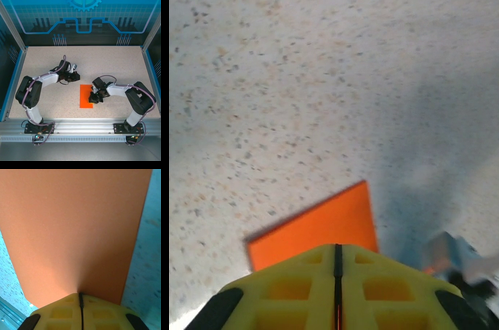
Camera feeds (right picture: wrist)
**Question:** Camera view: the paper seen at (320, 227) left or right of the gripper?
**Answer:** Left

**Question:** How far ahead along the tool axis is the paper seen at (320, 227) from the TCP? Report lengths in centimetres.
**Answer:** 7.5 cm

